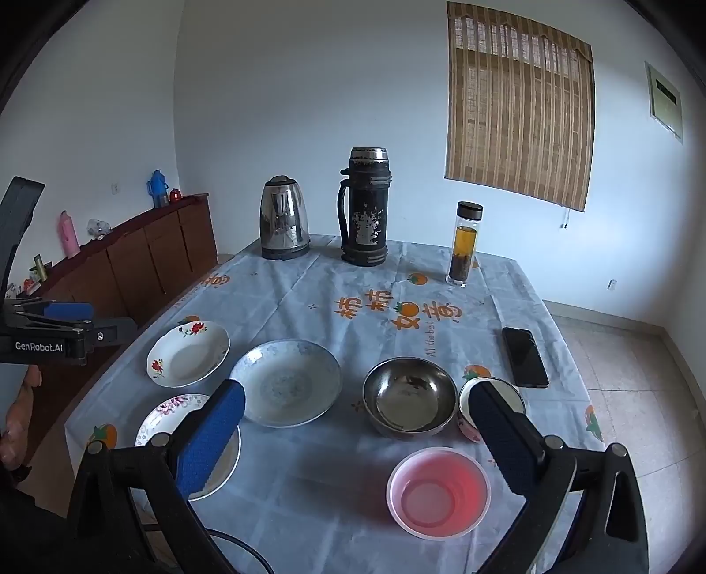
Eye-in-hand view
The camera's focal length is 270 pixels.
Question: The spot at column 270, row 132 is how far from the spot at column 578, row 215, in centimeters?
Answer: Approx. 255.6 centimeters

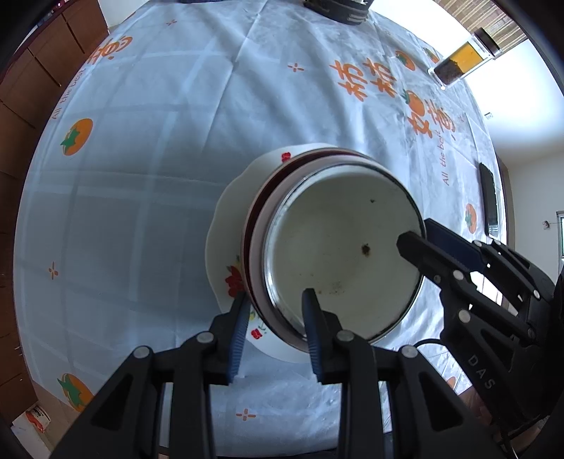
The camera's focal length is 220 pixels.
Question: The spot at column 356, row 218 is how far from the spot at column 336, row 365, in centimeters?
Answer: Approx. 10.6 centimeters

